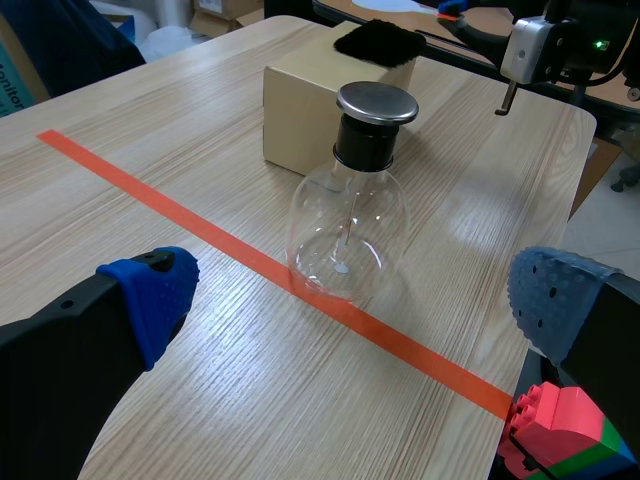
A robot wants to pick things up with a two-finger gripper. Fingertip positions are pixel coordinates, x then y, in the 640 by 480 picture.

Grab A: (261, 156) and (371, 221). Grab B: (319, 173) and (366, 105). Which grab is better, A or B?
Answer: B

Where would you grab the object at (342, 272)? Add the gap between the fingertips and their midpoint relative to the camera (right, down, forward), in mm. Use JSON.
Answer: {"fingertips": [[308, 120], [435, 167]], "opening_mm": 89, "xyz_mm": [29, -67, 249]}

